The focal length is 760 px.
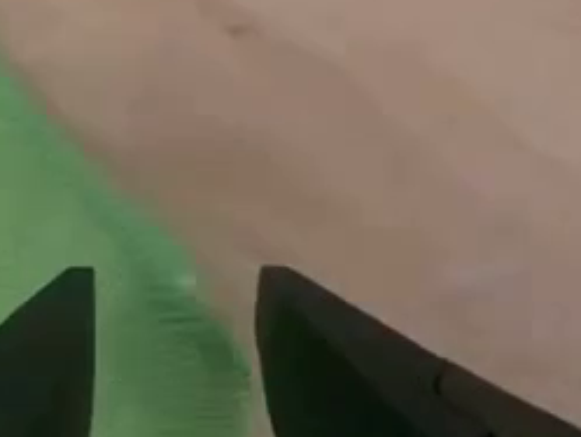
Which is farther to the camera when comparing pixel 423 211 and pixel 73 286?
pixel 423 211

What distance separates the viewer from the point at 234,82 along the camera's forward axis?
5.42 inches

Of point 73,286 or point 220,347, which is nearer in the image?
point 73,286

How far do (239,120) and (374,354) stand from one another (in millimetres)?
66

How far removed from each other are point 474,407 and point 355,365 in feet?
0.039

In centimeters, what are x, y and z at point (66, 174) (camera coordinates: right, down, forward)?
(-4.1, -0.8, 13.3)

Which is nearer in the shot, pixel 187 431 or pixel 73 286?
pixel 73 286

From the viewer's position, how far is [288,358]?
0.097 m

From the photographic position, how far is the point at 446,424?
0.070 meters

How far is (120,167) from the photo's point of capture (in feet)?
0.444

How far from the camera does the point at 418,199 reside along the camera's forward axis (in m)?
0.141

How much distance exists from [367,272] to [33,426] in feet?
0.286

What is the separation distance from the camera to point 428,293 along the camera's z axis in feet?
0.463

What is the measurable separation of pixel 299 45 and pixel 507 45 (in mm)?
36

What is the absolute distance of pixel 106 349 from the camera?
0.127 meters

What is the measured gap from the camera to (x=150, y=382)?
12.8cm

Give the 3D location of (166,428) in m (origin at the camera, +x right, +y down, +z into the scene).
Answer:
(-0.021, 0.035, 0.128)

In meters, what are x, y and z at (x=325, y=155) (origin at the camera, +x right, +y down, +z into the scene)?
(0.006, -0.011, 0.139)

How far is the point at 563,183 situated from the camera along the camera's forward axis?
5.65 inches

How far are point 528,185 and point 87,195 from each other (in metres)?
0.077

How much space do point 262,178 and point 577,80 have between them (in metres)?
0.057
